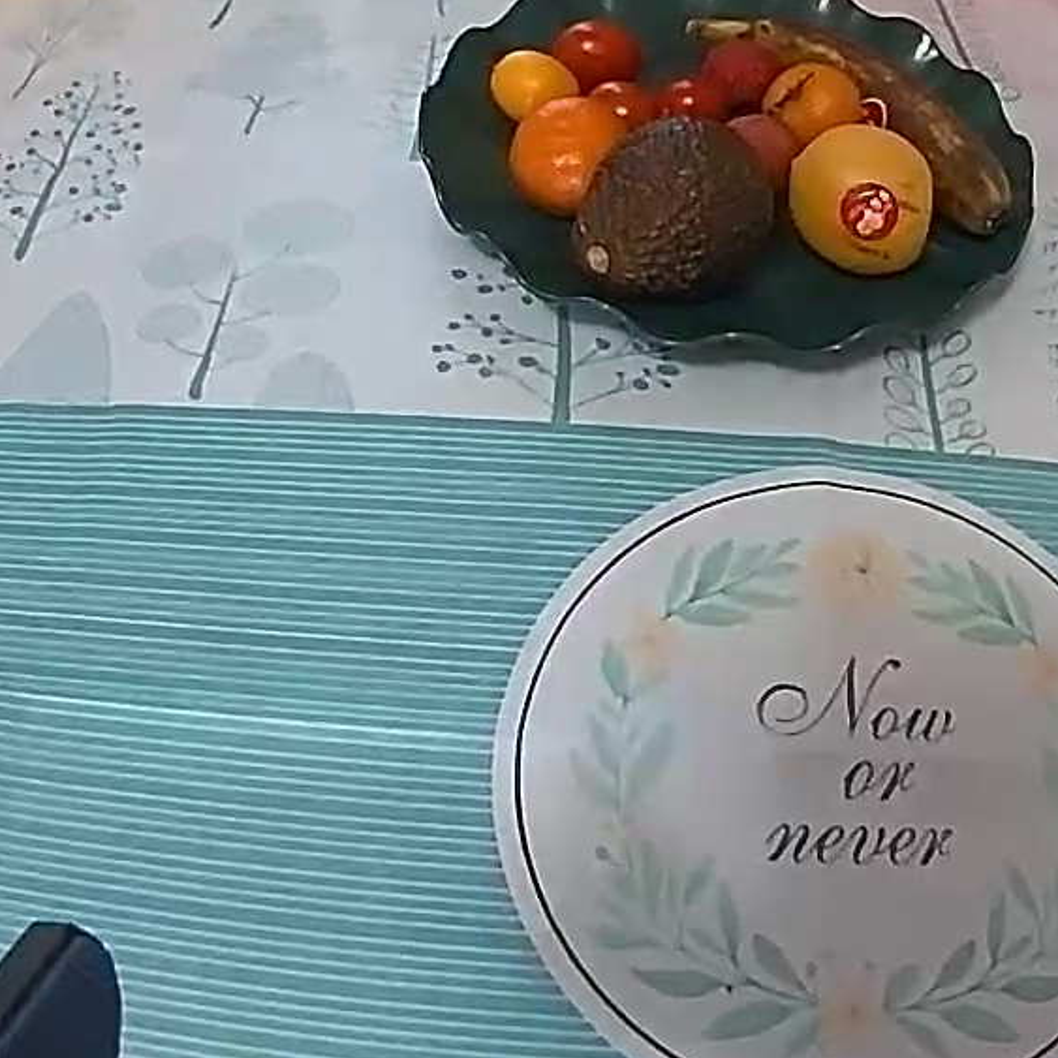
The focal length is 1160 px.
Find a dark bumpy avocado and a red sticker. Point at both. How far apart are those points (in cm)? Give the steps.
Dark bumpy avocado: at (668, 211), depth ≈ 35.9 cm
Red sticker: at (861, 202), depth ≈ 37.4 cm
Offset in the image plane ≈ 7.0 cm
Depth offset = 37.4 − 35.9 = 1.5 cm
Distance = √(offset in the image plane² + depth offset²) = √(7.0² + 1.5²) = 7.2 cm
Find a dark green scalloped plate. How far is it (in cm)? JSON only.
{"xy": [861, 324], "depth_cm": 38.9}
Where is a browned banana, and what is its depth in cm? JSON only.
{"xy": [927, 126], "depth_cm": 40.7}
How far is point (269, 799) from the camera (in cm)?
31.6
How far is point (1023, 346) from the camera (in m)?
0.404
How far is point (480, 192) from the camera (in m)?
0.407
